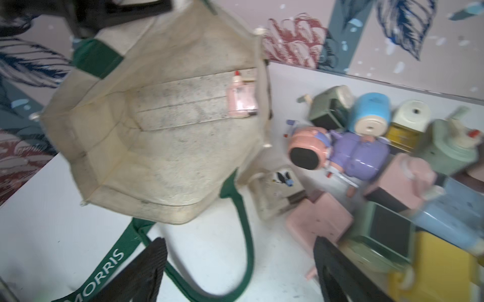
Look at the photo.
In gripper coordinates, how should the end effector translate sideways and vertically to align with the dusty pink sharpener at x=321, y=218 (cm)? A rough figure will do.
right by 12 centimeters, down by 11 centimeters

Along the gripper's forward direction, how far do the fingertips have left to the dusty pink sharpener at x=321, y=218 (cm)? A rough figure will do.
about 12 centimeters

